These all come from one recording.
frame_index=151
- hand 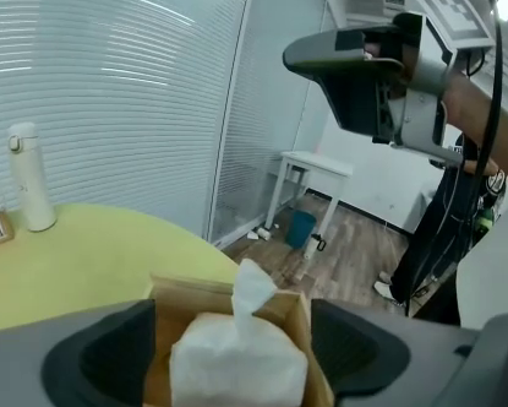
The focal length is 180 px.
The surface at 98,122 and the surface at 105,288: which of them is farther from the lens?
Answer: When the surface at 98,122 and the surface at 105,288 are compared by camera distance, the farther is the surface at 98,122.
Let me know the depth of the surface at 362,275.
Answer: The surface at 362,275 is at a depth of 1323 mm.
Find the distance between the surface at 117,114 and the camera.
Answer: The surface at 117,114 lies at roughly 394 mm from the camera.
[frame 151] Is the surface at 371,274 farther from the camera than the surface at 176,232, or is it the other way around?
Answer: Given the surface at 371,274 and the surface at 176,232, the farther one from the lens is the surface at 371,274.
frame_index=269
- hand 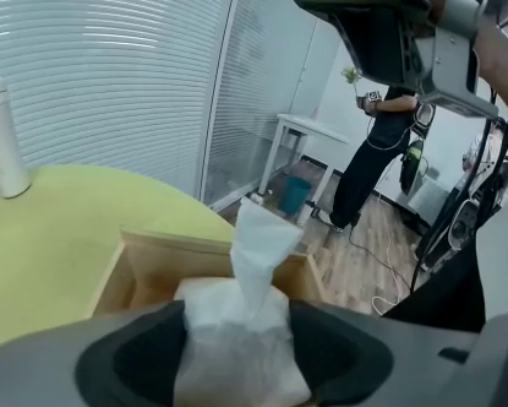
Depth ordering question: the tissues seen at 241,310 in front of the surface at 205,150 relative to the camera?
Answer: Yes.
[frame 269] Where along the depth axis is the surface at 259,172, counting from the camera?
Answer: Judging by eye, the surface at 259,172 is 1576 mm from the camera.
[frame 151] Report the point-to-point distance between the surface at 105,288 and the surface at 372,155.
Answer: The 3D distance between the surface at 105,288 and the surface at 372,155 comes to 2666 mm.
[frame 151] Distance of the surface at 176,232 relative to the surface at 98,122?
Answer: Measured in 3D, the distance from the surface at 98,122 to the surface at 176,232 is 369 mm.
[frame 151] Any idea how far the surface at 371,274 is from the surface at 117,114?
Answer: The 3D distance between the surface at 371,274 and the surface at 117,114 comes to 1856 mm.
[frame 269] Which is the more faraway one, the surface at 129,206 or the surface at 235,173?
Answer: Measured from the camera, the farther of the surface at 129,206 and the surface at 235,173 is the surface at 235,173.
